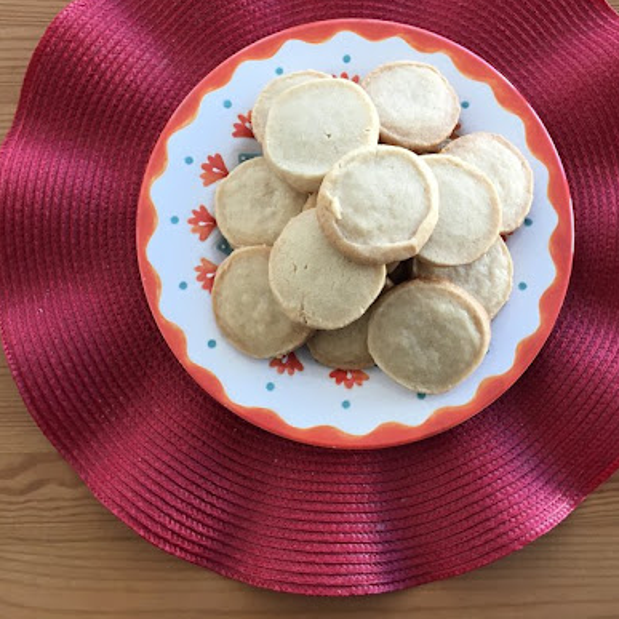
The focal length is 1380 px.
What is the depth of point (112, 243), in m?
0.74
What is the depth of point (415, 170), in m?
0.68
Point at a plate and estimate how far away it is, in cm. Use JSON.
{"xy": [202, 243], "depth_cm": 72.4}
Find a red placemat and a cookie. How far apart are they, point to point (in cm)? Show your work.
Red placemat: pixel (258, 469), depth ≈ 72.2 cm
Cookie: pixel (427, 335), depth ≈ 69.4 cm
Offset across the image ≈ 11.3 cm
Depth offset = 72.2 - 69.4 = 2.8 cm
Total distance = sqrt(offset across the image^2 + depth offset^2) = sqrt(11.3^2 + 2.8^2) = 11.6 cm
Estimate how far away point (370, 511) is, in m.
0.72
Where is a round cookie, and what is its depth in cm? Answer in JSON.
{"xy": [378, 203], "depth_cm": 67.3}
